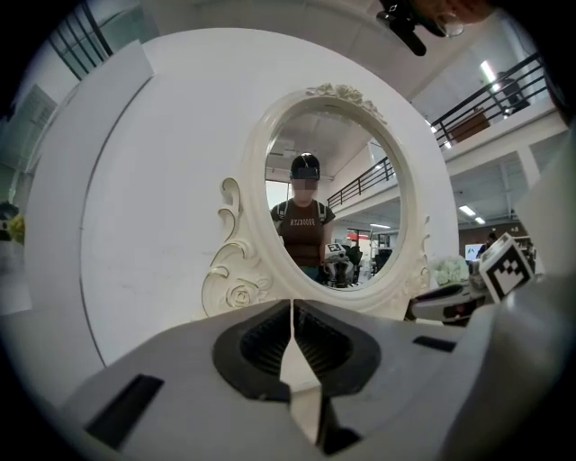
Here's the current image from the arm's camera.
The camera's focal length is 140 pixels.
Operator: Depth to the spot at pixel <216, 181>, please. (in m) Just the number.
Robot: 0.302
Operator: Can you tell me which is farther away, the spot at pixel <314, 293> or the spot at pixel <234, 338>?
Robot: spot at pixel <314, 293>
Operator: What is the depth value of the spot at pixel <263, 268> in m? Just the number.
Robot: 0.251
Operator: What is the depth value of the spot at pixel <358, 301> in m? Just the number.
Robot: 0.264
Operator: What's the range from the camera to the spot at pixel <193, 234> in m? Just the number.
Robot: 0.282
